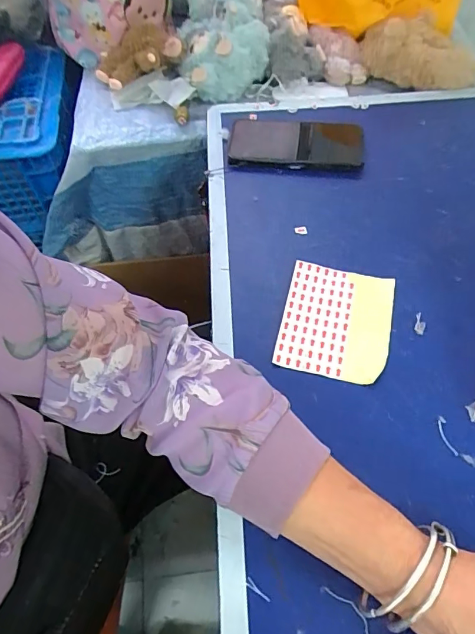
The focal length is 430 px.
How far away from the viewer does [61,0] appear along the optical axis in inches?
24.05

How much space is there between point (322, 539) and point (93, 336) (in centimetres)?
19.5

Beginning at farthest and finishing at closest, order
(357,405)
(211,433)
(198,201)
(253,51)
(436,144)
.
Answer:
(198,201) > (253,51) > (436,144) > (357,405) > (211,433)

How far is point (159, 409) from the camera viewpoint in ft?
1.008

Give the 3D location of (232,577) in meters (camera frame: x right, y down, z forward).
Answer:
(-0.004, 0.184, 0.306)

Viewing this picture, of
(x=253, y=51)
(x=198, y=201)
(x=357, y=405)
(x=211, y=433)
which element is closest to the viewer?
(x=211, y=433)

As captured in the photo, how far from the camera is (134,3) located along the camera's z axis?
2.029 ft

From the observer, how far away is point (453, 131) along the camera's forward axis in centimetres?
56.0

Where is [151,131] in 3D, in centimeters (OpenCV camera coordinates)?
(-11.9, -25.7, 60.1)

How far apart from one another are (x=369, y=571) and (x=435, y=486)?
0.113m

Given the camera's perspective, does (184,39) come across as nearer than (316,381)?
No

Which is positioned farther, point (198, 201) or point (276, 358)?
point (198, 201)

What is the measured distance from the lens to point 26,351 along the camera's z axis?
0.249 metres

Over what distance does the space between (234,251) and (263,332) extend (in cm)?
10.6

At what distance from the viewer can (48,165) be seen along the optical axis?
63.0 centimetres

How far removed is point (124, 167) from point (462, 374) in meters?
0.507

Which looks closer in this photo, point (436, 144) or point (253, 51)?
point (436, 144)

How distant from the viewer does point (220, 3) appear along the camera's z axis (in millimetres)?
617

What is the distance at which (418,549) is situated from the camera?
0.253 metres

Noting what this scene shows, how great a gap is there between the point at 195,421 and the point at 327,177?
34.7 cm

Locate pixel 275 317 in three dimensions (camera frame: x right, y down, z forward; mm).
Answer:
(37, 0, 423)

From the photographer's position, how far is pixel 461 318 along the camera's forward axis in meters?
0.412

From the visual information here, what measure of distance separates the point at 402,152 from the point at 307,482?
1.405ft
